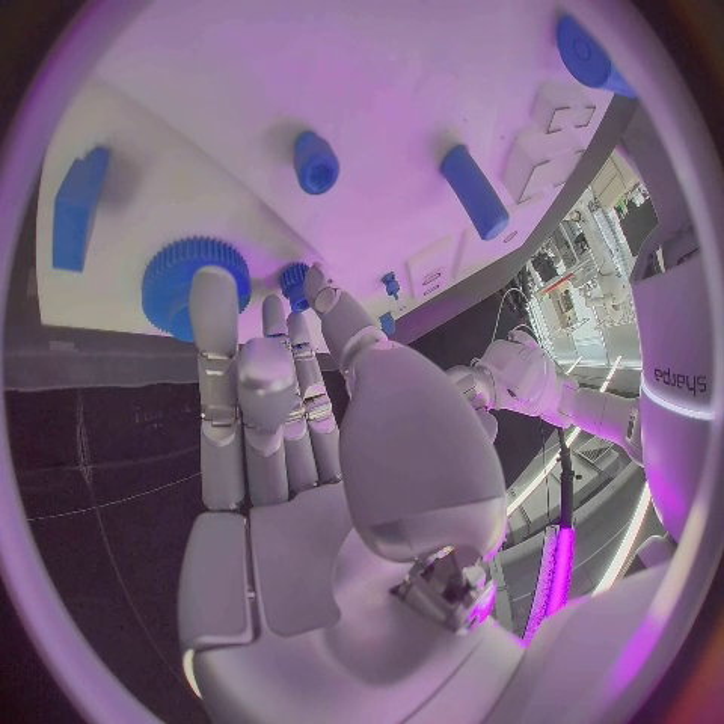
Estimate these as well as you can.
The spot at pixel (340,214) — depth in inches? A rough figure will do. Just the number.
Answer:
3
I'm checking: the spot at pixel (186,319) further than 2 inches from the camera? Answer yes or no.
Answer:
yes
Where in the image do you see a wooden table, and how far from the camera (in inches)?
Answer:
not in the image
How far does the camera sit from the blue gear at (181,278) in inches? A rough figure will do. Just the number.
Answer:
3
